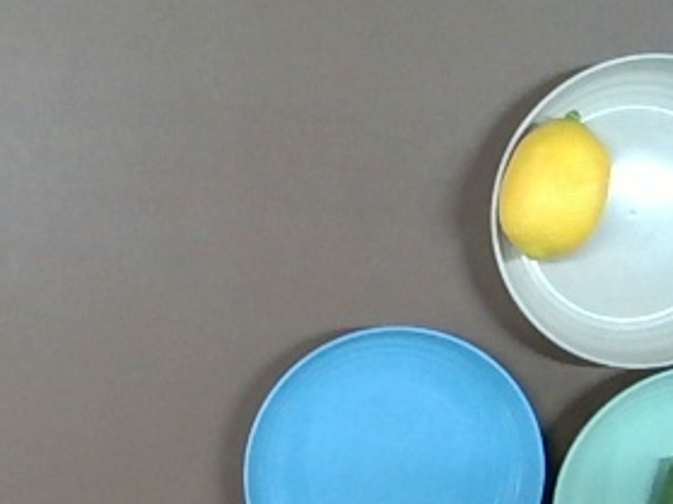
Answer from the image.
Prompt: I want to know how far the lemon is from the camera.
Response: 589 millimeters

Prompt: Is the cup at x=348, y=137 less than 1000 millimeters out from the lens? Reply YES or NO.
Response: not in this picture

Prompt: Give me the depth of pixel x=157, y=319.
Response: 621 millimeters

